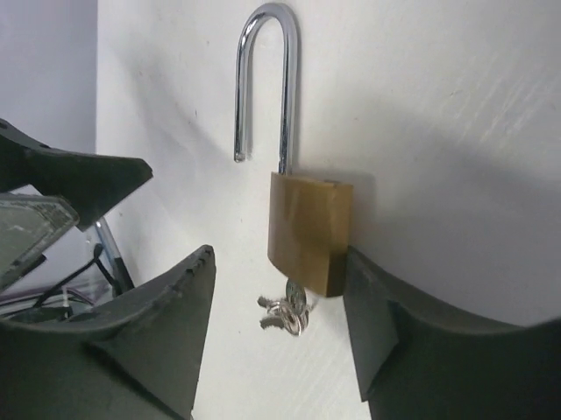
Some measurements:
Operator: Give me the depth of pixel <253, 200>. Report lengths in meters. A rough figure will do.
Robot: 0.20 m
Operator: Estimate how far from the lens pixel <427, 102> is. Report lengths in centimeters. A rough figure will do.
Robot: 11 cm
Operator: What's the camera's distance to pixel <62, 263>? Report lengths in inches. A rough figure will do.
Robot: 27 in
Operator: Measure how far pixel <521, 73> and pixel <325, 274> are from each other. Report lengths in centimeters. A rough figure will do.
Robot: 9 cm
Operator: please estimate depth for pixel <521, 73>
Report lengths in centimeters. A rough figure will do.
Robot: 9 cm
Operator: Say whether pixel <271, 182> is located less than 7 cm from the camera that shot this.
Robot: no
